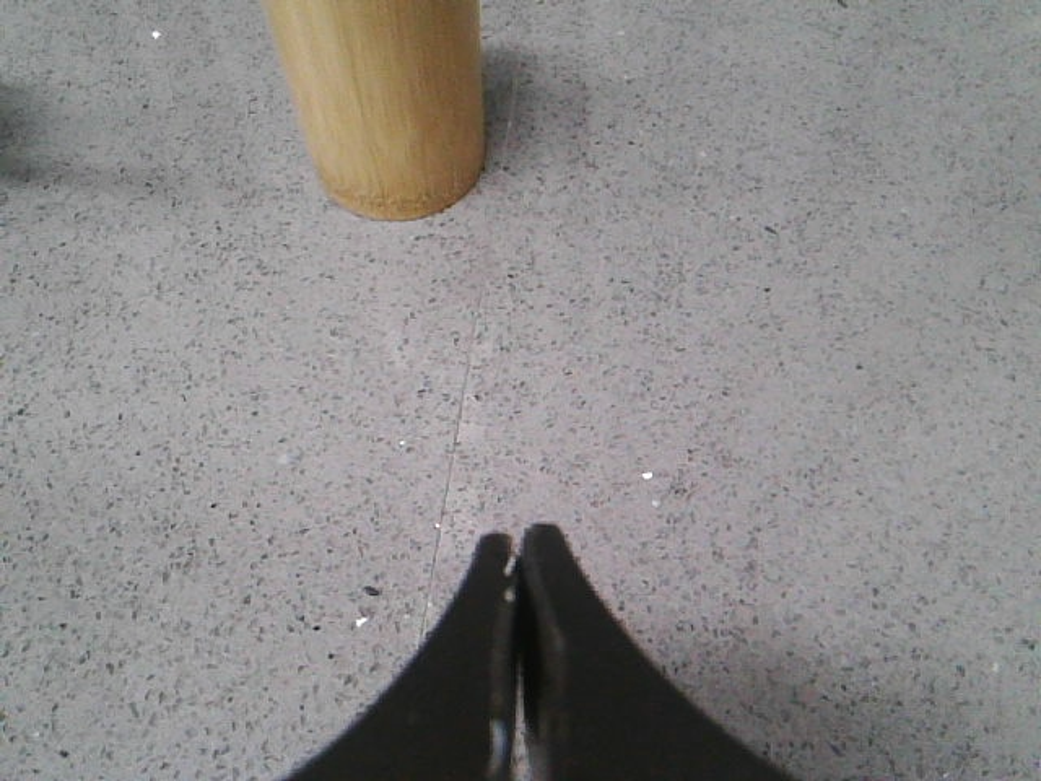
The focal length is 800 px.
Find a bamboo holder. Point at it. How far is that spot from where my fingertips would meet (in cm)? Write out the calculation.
Where the fingertips would meet: pixel (535, 591), depth: about 11.7 cm
Bamboo holder: pixel (379, 101), depth: about 29.6 cm
Ahead = object depth - fingertip depth = 29.6 - 11.7 = 17.9 cm
Right of the fingertips: about -5.3 cm
Down from the fingertips: about -13.1 cm
Total distance = sqrt(ahead^2 + right^2 + down^2) = sqrt(17.9^2 + (-5.3)^2 + (-13.1)^2) = 22.8 cm
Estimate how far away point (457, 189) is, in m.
0.356
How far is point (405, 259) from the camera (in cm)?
34.3
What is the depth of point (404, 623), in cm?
26.5
